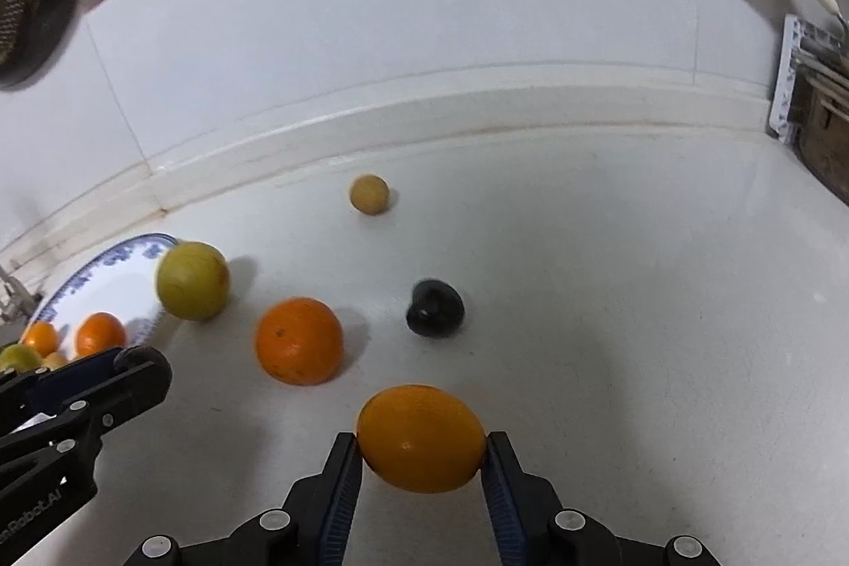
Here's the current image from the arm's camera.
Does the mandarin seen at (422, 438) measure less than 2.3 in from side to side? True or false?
True.
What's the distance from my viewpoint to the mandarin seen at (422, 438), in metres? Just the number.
0.10
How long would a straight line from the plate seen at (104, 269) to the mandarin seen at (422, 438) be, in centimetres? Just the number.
37
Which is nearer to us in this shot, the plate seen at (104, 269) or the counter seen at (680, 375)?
counter
